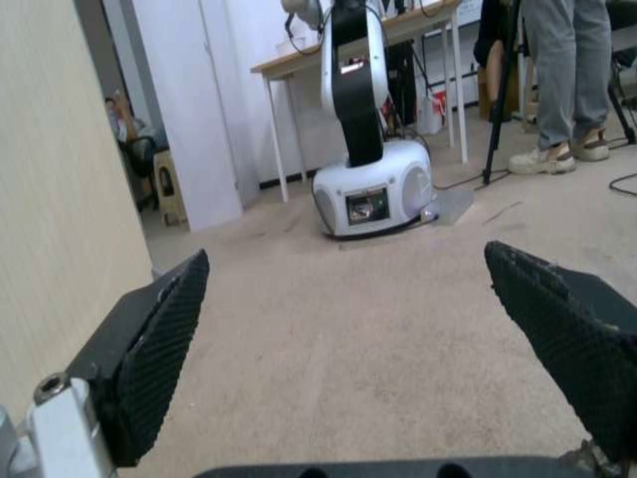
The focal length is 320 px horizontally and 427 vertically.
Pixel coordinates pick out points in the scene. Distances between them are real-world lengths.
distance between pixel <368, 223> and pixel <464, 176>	0.69 m.
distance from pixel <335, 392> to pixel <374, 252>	0.53 m.
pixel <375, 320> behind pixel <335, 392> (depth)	0.16 m.
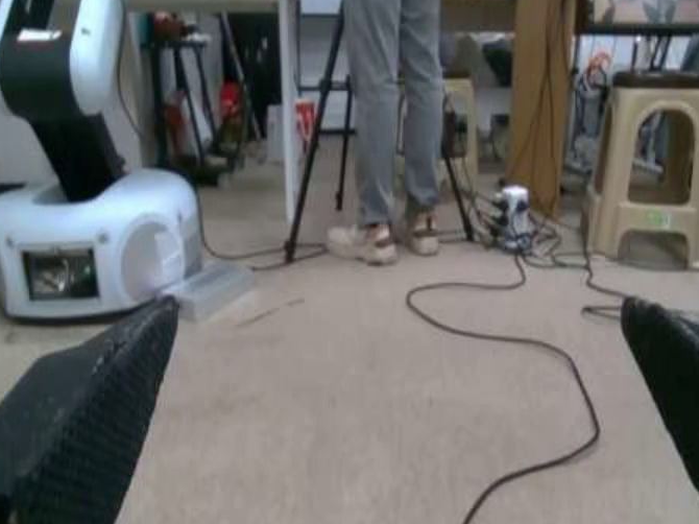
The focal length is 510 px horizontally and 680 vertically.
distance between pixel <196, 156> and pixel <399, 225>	0.90 m.
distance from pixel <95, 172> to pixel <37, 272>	0.22 m.
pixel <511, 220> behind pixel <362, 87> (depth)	0.34 m.
